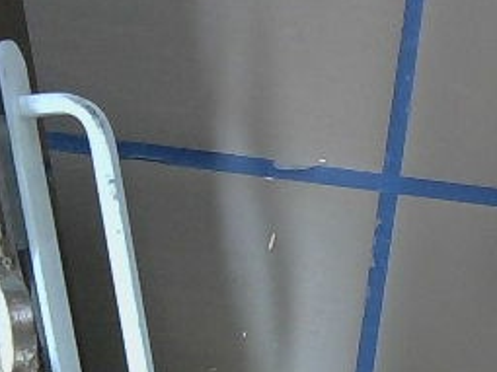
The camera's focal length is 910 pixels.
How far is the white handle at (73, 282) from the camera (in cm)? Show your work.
True span: about 3.7 cm
Endpoints: (35, 289), (137, 272)
Span in pixels = sqrt((137 - 35)^2 + (289 - 272)^2) = 103 px
Distance = focal length * true span / span in pixels = 910 * 3.7 / 103 = 32.7 cm
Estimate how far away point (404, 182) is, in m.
0.490
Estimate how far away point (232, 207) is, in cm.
49.2
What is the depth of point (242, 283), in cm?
49.9
